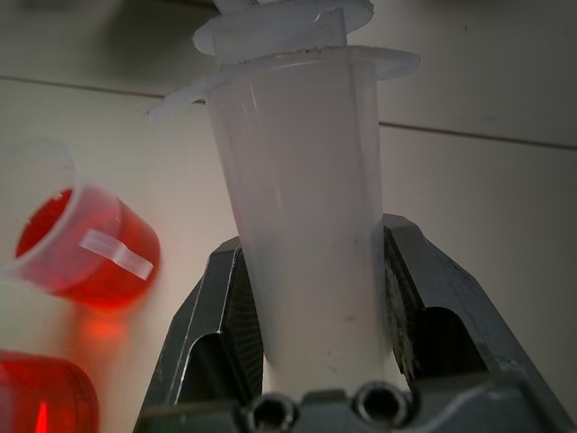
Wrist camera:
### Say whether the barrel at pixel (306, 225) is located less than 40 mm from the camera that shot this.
no

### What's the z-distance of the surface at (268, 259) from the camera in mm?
I'd say 75 mm.

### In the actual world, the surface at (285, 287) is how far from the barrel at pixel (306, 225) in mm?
Looks like 14 mm.

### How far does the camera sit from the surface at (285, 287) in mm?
75 mm.

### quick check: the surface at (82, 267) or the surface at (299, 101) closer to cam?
Pretty sure it's the surface at (299, 101).

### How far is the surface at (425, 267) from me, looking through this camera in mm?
Its depth is about 66 mm.

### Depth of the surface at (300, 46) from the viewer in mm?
Around 74 mm.

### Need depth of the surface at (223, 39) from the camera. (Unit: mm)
About 76 mm from the camera.

